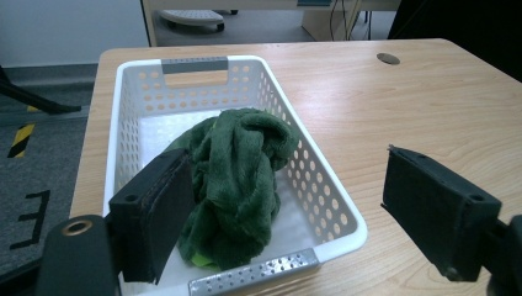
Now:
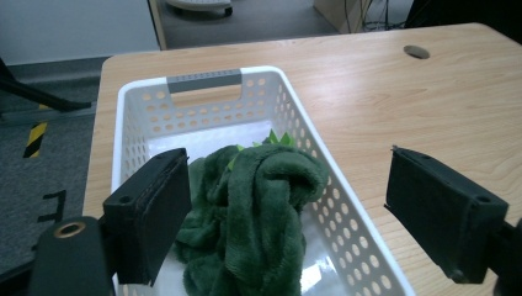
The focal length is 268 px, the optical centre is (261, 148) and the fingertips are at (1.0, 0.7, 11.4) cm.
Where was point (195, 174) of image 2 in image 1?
[183, 142]
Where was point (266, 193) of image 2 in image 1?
[242, 138]
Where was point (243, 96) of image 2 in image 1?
[229, 82]
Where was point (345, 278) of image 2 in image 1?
[313, 230]
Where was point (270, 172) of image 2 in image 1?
[247, 122]
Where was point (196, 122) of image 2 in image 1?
[185, 104]
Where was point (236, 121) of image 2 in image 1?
[222, 105]
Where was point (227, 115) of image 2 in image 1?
[214, 98]
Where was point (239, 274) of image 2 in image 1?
[218, 202]
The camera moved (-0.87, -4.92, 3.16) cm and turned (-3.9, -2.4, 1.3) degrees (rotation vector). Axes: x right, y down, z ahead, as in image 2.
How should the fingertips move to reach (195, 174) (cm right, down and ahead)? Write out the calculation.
Match in image 1: (183, 142)
Lens distortion: small
With the camera's turn undone = (183, 142) rotated by (3.9, 2.4, -1.3) degrees = (194, 125)
Shift in y = 125 - 174 = -49 px
Pixels from centre = 125 - 148 = -23 px
Depth = (focal length × move down - pixels from centre × move ahead) / shift = (268 × (-4.92) - (-23) × 3.16) / (-49) = (-1318.56 - (-72.68)) / (-49) = -1245.88 / (-49) = 25.4 cm
Right of the camera = (x - centre x) × depth / focal length = (195 - 261) × 25.4 / 268 = -6.3 cm
Down from the camera = (y - centre y) × depth / focal length = (174 - 148) × 25.4 / 268 = 2.5 cm
From the fingertips = (right, down, depth) - fingertips = (-6.3, 2.5, 25.4) - (1.0, 0.7, 11.4) = (-7.3, 1.8, 14.0) cm
Would the fingertips close on that exact spot? no
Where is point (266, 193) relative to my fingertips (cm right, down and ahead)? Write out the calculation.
Match in image 1: (242, 138)
Lens distortion: small
With the camera's turn undone = (242, 138) rotated by (3.9, 2.4, -1.3) degrees = (253, 120)
Shift in y = 120 - 193 = -73 px
Pixels from centre = 120 - 148 = -28 px
Depth = (focal length × move down - pixels from centre × move ahead) / shift = (268 × (-4.92) - (-28) × 3.16) / (-73) = (-1318.56 - (-88.48)) / (-73) = -1230.08 / (-73) = 16.9 cm
Right of the camera = (x - centre x) × depth / focal length = (266 - 261) × 16.9 / 268 = 0.3 cm
Down from the camera = (y - centre y) × depth / focal length = (193 - 148) × 16.9 / 268 = 2.8 cm
From the fingertips = (right, down, depth) - fingertips = (0.3, 2.8, 16.9) - (1.0, 0.7, 11.4) = (-0.7, 2.1, 5.5) cm
Would the fingertips close on that exact spot? no
